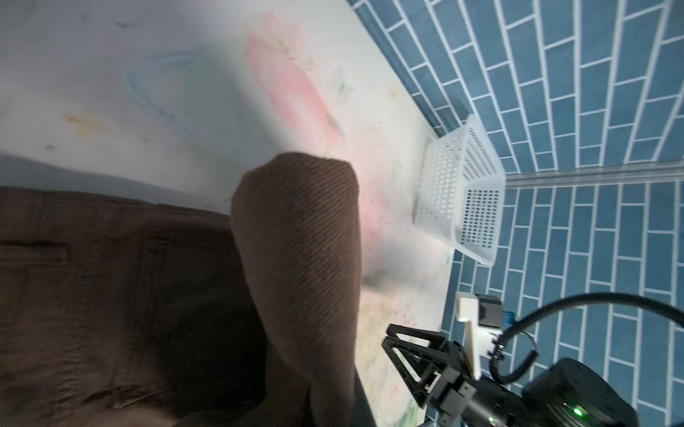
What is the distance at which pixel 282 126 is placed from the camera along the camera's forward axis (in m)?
0.312

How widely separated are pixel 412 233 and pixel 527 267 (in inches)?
14.65

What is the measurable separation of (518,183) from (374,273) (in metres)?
0.578

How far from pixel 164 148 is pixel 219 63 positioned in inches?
4.11

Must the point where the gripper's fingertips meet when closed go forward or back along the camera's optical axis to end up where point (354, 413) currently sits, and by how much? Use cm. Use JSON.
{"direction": "back", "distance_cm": 2.8}

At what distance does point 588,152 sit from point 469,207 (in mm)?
276

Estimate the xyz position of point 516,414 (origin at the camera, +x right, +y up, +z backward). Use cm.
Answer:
(19.3, -17.9, -24.9)

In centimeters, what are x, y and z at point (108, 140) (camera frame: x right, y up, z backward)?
(-18.9, 7.2, -20.2)

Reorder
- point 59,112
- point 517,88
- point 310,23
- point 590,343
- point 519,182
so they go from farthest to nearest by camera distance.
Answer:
point 519,182 → point 590,343 → point 517,88 → point 310,23 → point 59,112

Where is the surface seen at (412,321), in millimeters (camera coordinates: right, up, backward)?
(206, -221, -626)

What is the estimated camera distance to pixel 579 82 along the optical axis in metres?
0.429

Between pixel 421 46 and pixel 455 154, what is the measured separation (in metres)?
0.197

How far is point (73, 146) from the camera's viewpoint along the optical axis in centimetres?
18.9

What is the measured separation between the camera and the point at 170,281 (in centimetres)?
23.0

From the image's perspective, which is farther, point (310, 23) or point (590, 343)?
point (590, 343)

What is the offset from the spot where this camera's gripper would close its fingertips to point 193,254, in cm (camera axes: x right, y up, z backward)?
(-14.1, 2.9, -15.0)

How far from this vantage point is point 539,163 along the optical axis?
66.2 cm

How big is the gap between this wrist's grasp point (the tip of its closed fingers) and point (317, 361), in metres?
0.034

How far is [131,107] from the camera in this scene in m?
0.209

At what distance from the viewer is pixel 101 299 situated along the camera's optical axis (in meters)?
0.198

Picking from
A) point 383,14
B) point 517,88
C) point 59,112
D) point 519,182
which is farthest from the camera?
point 519,182

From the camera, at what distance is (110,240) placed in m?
0.200

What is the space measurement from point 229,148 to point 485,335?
356 millimetres

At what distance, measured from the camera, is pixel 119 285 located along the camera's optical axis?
20.5 cm

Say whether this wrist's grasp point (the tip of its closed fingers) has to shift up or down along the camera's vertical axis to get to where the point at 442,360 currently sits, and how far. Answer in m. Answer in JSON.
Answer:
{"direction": "down", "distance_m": 0.091}

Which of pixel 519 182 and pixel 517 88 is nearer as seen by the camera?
pixel 517 88

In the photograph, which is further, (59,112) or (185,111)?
(185,111)
